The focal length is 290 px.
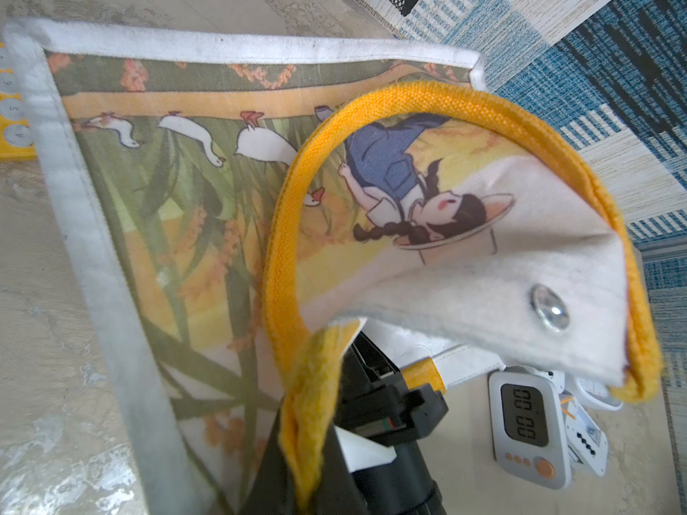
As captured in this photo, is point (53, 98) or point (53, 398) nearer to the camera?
point (53, 98)

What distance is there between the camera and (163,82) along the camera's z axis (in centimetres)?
13.6

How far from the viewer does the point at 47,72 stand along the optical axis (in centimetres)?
10.5

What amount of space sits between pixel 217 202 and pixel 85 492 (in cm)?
19.5

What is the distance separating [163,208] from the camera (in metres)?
0.115

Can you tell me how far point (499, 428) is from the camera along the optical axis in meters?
0.364

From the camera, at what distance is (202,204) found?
12.9cm

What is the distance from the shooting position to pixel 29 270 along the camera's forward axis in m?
0.172

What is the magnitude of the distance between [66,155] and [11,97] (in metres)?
0.167

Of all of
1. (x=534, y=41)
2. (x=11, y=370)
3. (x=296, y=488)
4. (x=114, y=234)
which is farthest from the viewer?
(x=534, y=41)

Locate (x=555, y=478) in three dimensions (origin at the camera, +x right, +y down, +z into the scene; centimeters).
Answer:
(20.8, 20.7, 32.2)

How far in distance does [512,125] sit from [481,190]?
0.030m

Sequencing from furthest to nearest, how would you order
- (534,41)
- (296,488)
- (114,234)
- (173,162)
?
(534,41), (173,162), (114,234), (296,488)

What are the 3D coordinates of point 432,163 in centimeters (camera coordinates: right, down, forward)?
(4.4, -4.5, 15.4)

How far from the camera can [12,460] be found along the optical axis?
151mm

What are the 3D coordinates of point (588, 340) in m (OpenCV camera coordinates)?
(0.056, 0.018, 0.075)

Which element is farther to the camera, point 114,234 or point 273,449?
point 114,234

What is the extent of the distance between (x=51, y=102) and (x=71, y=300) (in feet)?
0.452

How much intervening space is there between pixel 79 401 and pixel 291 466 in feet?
0.654

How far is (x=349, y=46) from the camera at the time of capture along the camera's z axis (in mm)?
210

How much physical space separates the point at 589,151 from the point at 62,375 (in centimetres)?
80.7

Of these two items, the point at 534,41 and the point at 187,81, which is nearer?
the point at 187,81

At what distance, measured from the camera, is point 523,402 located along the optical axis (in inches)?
14.14
